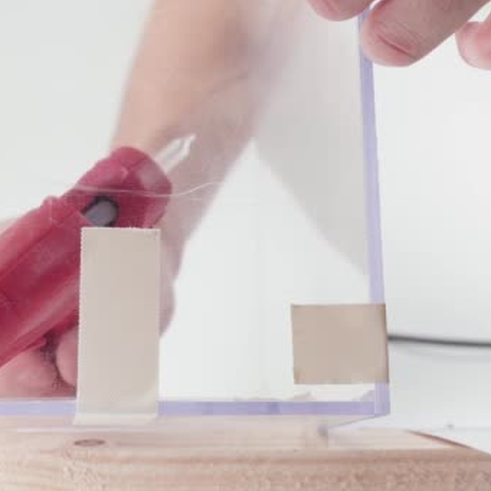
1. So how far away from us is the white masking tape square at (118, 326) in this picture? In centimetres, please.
49.7 cm
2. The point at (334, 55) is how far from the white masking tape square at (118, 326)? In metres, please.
0.168 m
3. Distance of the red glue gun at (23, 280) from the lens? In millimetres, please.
508 mm
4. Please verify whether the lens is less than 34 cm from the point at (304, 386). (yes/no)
no
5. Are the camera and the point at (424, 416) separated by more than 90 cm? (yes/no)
no
